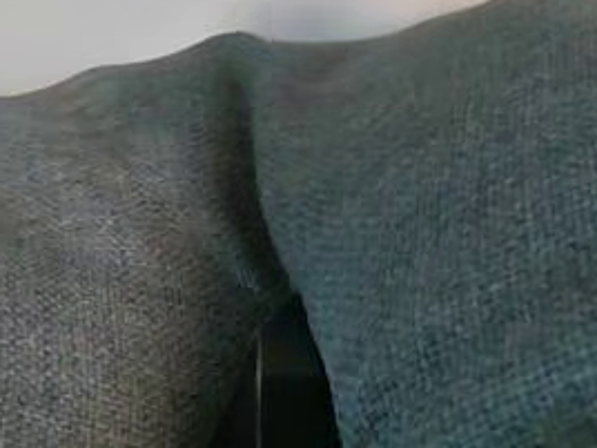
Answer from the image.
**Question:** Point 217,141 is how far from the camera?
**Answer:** Close to 0.123 m.

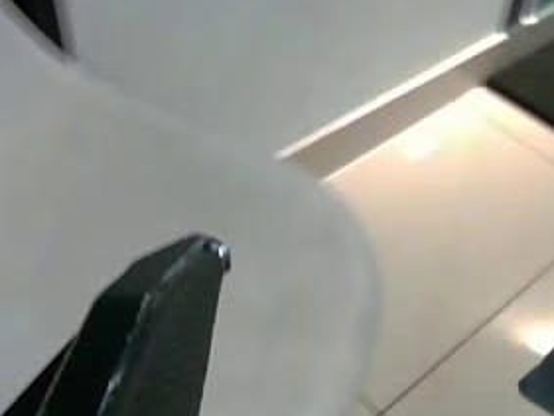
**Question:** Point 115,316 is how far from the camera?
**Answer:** Close to 0.089 m.

